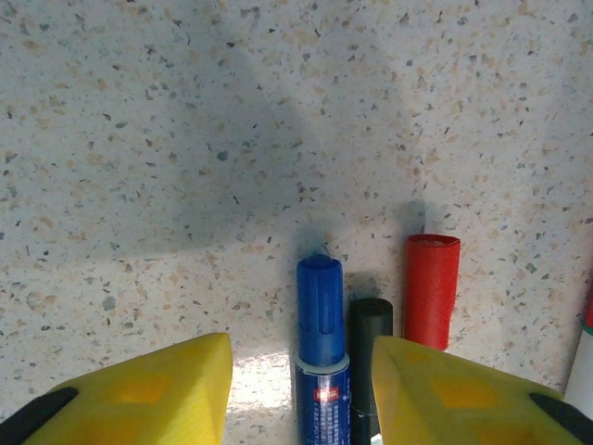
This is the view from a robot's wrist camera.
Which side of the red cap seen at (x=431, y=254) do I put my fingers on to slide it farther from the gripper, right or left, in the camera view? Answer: Left.
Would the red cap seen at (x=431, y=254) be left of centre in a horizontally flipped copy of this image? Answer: Yes.
